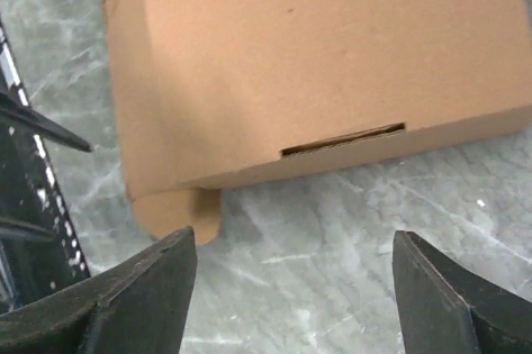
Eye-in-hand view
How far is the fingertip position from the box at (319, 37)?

119 millimetres

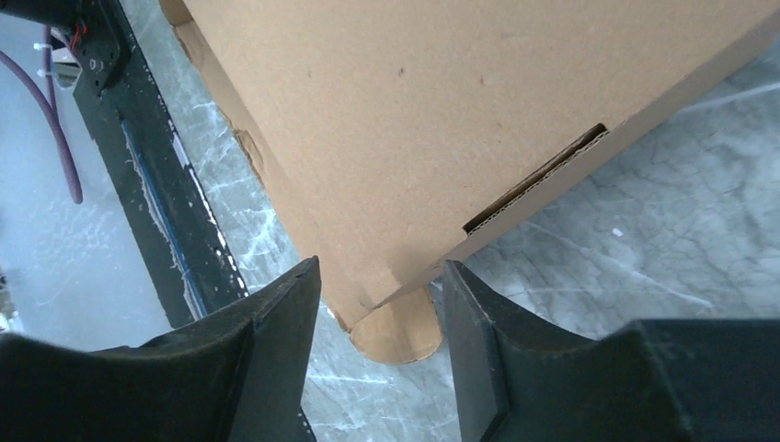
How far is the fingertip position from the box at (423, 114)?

63 millimetres

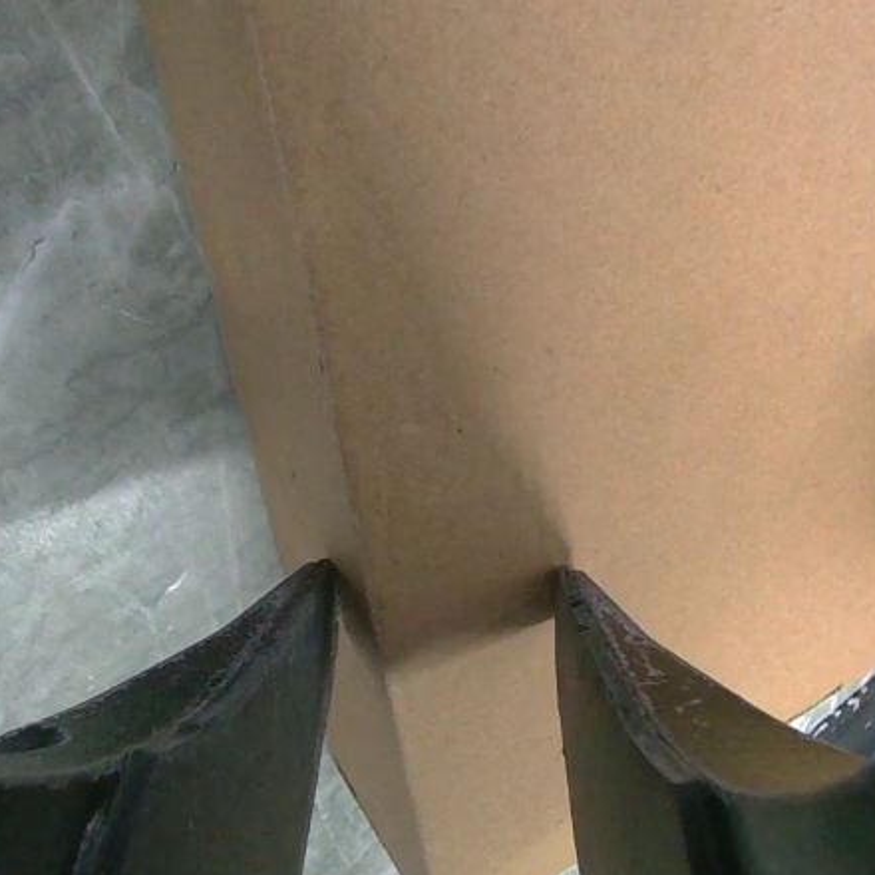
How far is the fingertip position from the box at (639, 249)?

64 millimetres

